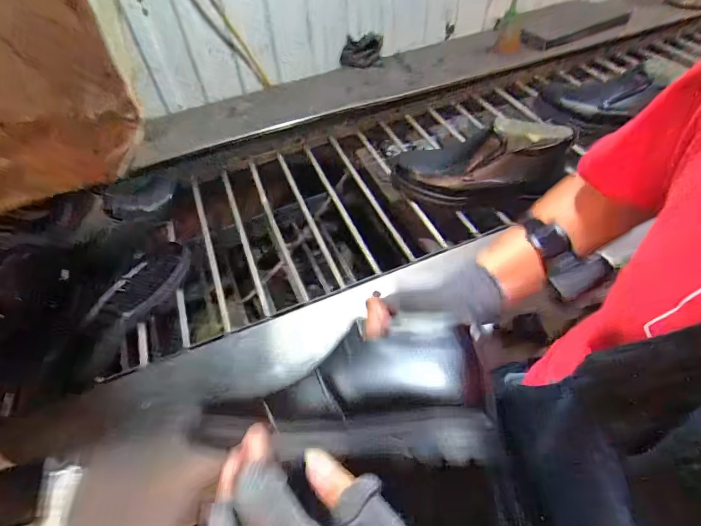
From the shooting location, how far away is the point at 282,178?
0.976m

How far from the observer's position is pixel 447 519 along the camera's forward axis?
415mm

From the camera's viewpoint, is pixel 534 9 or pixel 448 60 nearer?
pixel 448 60

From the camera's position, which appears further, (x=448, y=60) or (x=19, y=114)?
(x=448, y=60)

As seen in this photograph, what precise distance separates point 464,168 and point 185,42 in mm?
698

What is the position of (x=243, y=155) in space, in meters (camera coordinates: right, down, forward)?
(-0.240, -0.241, 0.931)

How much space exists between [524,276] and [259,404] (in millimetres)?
361

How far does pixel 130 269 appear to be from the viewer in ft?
2.325

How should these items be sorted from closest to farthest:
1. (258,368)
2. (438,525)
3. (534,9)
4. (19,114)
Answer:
(19,114), (438,525), (258,368), (534,9)

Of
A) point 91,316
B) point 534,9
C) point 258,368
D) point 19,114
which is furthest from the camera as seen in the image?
point 534,9

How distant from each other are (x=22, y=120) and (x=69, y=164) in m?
0.040

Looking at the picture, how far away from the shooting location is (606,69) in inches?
42.89

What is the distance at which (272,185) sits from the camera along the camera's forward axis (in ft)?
3.259

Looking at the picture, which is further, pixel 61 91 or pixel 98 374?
pixel 98 374

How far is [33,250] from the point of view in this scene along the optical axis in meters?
0.648

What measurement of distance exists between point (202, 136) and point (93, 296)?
1.724 feet

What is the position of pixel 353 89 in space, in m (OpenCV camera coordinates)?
(0.007, -0.425, 1.012)

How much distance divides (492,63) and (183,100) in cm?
77.4

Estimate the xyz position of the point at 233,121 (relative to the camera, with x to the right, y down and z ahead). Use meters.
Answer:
(-0.289, -0.349, 1.024)

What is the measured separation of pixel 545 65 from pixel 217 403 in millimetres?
1070

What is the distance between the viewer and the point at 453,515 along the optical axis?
1.364 feet

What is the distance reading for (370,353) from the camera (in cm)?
39.3

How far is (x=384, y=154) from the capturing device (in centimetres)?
99.8
